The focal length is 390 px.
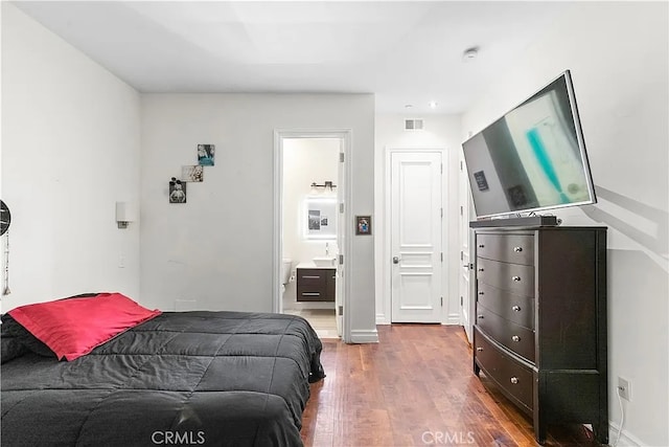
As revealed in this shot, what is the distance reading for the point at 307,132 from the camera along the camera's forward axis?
13.8ft

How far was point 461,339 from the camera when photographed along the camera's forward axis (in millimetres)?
4301

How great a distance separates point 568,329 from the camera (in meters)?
2.18

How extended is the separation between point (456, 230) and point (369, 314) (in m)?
1.66

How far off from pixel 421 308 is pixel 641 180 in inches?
131

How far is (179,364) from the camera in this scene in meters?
1.97

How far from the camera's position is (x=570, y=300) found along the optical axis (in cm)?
218

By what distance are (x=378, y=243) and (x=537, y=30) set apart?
9.39 feet

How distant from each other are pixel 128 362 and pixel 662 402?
102 inches

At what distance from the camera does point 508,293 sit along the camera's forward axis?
8.27 ft

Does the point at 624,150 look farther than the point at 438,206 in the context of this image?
No

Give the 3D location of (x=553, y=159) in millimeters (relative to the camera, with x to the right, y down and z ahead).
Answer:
(1214, -354, 2178)

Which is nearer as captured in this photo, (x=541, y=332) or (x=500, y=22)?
(x=541, y=332)

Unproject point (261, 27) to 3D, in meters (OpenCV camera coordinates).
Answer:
(-0.52, -1.40, 2.81)

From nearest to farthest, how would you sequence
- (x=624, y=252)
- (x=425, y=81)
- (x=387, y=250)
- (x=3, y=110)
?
(x=624, y=252) < (x=3, y=110) < (x=425, y=81) < (x=387, y=250)

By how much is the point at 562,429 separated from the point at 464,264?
244 cm

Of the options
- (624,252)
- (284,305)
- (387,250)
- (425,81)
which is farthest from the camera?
(284,305)

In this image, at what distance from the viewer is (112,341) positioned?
2295 mm

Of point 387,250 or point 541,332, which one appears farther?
point 387,250

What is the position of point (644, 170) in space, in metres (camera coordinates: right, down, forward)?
(1.54, -0.26, 1.95)

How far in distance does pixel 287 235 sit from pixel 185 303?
2.14 m

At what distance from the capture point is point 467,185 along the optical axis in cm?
450

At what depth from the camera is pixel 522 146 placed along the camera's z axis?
8.02ft
